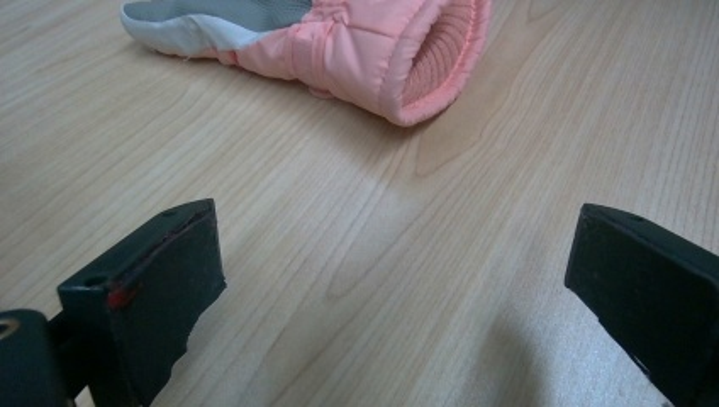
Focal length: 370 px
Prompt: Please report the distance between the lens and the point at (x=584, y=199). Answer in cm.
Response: Roughly 13.5 centimeters from the viewpoint.

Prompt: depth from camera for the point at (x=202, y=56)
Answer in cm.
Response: 20.0 centimeters, roughly.

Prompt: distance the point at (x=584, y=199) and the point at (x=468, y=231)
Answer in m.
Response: Around 0.046 meters.

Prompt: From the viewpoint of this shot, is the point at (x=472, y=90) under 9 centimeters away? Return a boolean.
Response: false

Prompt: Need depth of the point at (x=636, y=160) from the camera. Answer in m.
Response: 0.144 meters from the camera.

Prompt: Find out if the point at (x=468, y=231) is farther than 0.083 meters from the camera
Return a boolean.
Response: true

